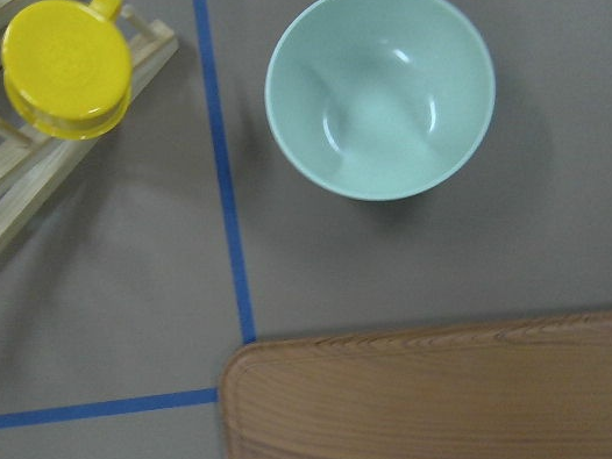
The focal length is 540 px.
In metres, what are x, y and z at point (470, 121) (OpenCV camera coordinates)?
(0.099, -0.065, 0.330)

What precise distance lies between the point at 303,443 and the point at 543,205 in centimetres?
22.0

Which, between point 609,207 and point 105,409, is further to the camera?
point 105,409

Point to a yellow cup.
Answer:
[66, 67]

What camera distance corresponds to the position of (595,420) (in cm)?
32.9

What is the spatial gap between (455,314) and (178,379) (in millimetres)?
191

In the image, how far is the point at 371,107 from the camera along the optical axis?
1.180ft

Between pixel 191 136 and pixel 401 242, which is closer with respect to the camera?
pixel 401 242

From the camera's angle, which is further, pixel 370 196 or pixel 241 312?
pixel 241 312

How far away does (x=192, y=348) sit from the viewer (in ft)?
1.216

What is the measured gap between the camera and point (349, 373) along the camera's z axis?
351 millimetres

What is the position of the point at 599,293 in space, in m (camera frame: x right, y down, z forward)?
(0.183, 0.040, 0.336)

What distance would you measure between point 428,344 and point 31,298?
11.00 inches

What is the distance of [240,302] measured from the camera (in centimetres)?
37.0

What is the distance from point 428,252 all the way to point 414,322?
4.6cm

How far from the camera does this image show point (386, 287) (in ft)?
1.154

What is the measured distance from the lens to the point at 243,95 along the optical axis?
0.383 metres

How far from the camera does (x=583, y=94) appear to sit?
35.6 cm
